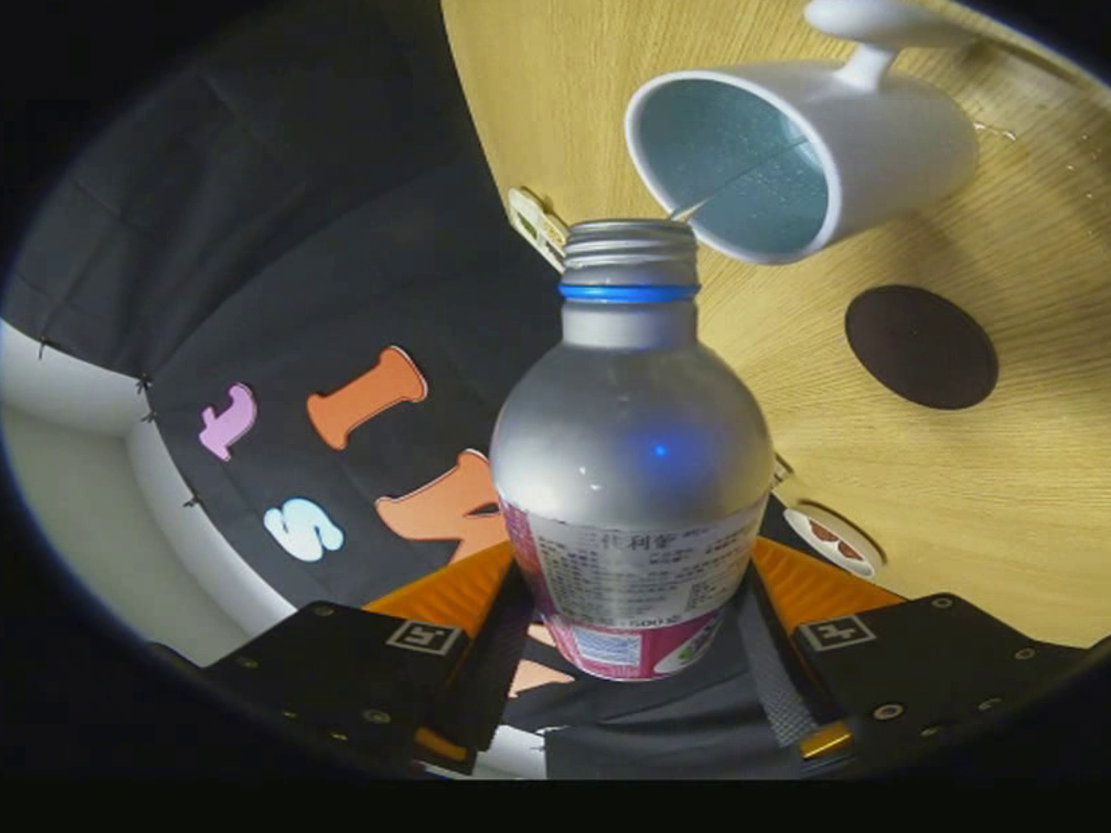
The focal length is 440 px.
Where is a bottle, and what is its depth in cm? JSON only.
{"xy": [634, 451], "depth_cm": 7.6}
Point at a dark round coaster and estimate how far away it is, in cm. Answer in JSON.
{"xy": [891, 339], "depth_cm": 15.6}
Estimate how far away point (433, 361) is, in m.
0.644
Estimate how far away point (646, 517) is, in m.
0.075
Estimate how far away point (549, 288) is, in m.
0.672
